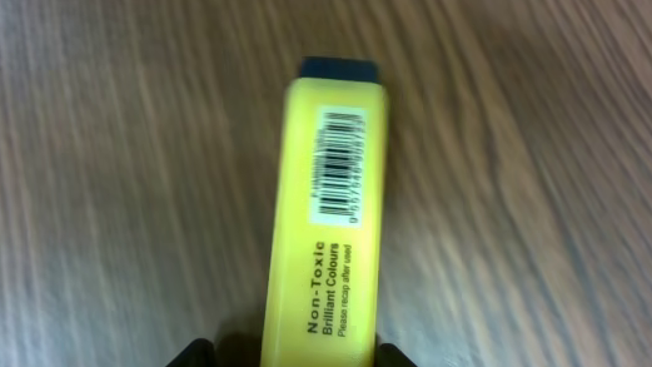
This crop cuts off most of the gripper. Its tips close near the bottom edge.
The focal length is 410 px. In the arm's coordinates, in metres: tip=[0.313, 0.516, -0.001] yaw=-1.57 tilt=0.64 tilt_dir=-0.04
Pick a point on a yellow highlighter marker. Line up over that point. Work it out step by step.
Yellow highlighter marker: pixel (317, 360)
Where the gripper would land: (297, 362)
Offset right in the image ≈ 0.003 m
Offset up in the image ≈ 0.003 m
Image right, in the arm's axes = (cos(yaw), sin(yaw)) = (cos(-1.57), sin(-1.57)) = (0.001, -1.000)
Image up, in the arm's axes = (-sin(yaw), cos(yaw)) = (1.000, 0.001)
Move = offset right × image right + offset up × image up = 0.003 × (0.001, -1.000) + 0.003 × (1.000, 0.001) = (0.003, -0.003) m
New position = tip + move = (0.313, 0.516) + (0.003, -0.003) = (0.316, 0.513) m
Length of the move = √(0.003² + (-0.003)²) = 0.004 m
Lined up to begin with (within 0.02 m)? 0.004 < 0.02, so yes
